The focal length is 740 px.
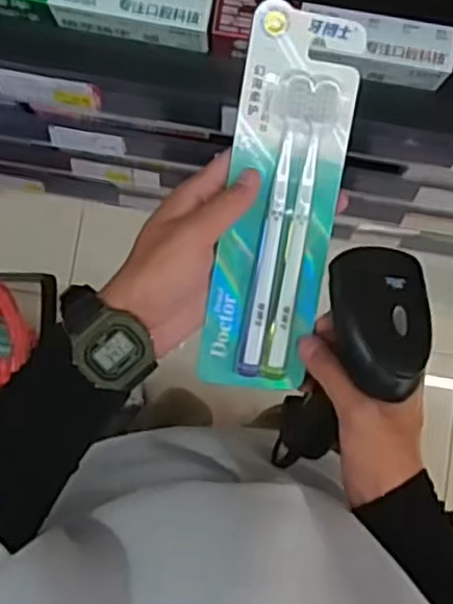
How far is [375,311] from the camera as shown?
441 millimetres

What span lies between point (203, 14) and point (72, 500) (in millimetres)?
434

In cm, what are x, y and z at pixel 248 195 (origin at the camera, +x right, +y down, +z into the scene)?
(1.3, -6.4, 43.6)

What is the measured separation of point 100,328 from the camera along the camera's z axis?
413 millimetres

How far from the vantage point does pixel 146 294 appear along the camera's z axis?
0.419 meters

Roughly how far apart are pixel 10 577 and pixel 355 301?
237 millimetres

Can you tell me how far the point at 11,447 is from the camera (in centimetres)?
42.9

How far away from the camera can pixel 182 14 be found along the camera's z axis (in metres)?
0.666

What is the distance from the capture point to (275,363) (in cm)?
47.3

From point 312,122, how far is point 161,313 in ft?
0.479

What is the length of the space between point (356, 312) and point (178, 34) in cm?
37.3

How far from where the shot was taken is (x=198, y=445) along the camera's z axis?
0.588m

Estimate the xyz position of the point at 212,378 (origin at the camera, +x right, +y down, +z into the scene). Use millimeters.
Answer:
(-8, 48, 482)

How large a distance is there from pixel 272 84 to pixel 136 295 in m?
0.149

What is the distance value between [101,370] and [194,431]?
0.209 metres

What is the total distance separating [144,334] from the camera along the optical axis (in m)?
0.421

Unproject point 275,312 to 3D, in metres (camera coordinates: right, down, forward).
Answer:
(0.031, 0.006, 0.462)

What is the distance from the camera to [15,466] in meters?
0.428
